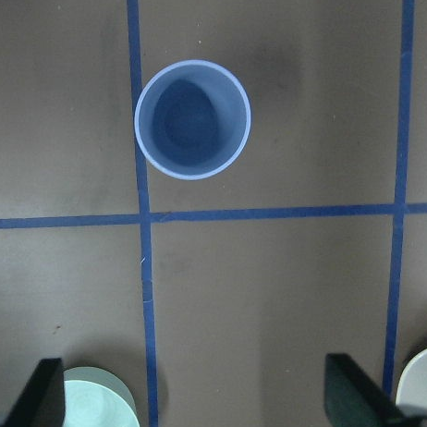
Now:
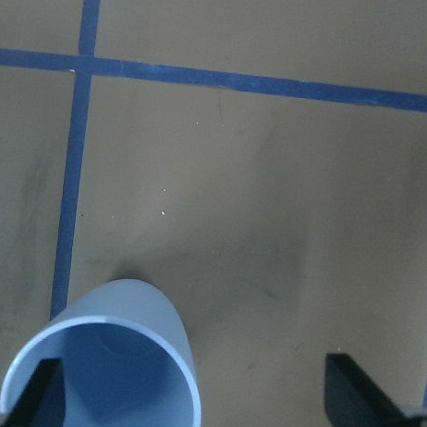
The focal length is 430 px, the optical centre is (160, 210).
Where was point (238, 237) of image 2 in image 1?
[254, 50]
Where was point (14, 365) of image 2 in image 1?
[140, 103]
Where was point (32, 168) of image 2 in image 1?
[105, 28]
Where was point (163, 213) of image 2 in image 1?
[200, 41]
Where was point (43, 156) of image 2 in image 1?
[112, 18]
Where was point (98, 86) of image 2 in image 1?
out of view
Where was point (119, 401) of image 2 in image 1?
[194, 161]
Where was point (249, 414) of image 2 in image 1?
[279, 174]
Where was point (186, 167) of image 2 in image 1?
[211, 7]
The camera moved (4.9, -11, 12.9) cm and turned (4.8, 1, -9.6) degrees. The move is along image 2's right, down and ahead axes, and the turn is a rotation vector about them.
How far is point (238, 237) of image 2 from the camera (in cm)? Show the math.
Same point in image 1: (254, 50)
Lens distortion: small
With the camera's turn undone = (254, 50) rotated by (-4.8, -1, 9.6) degrees = (266, 107)
Disparity in y = 107 − 237 = -130 px
Pixels from centre = 107 − 210 = -103 px
Depth = (focal length × move down − pixels from centre × move ahead) ÷ disparity = (430 × (-11) − (-103) × 12.9) ÷ (-130) = (-4730 − (-1328.7)) ÷ (-130) = -3401.3 ÷ (-130) = 26.2 cm
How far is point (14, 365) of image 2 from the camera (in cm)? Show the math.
Same point in image 1: (140, 103)
Lens distortion: small
With the camera's turn undone = (140, 103) rotated by (-4.8, -1, 9.6) degrees = (148, 138)
Disparity in y = 138 − 365 = -227 px
Pixels from centre = 138 − 210 = -72 px
Depth = (focal length × move down − pixels from centre × move ahead) ÷ disparity = (430 × (-11) − (-72) × 12.9) ÷ (-227) = (-4730 − (-928.8)) ÷ (-227) = -3801.2 ÷ (-227) = 16.7 cm
